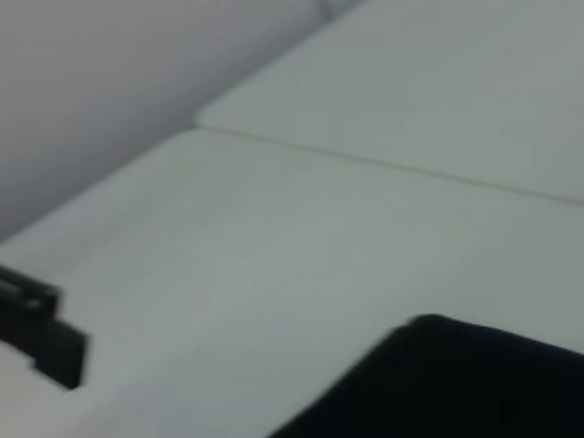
Question: Depth reading at the surface at <345, 334>?
A. 548 millimetres
B. 250 millimetres
C. 114 millimetres
D. 52 millimetres
Answer: A

Question: Estimate the camera's range to the surface at <551, 169>.
A. 611 millimetres
B. 286 millimetres
Answer: A

Question: How do the surface at <89, 190> and the surface at <583, 273> compare, which is closer to the camera?
A. the surface at <583, 273>
B. the surface at <89, 190>
Answer: A

Question: Depth-wise, the surface at <34, 100> or the surface at <545, 208>: which comes first?
A. the surface at <545, 208>
B. the surface at <34, 100>
Answer: A

Question: How far away does the surface at <34, 405> sit from the point where this was shot?
A. 1280 millimetres
B. 609 millimetres
Answer: B

Question: How far is the surface at <34, 100> away from the surface at <545, 208>?
A. 211 millimetres
B. 2068 millimetres
C. 966 millimetres
D. 451 millimetres
Answer: D

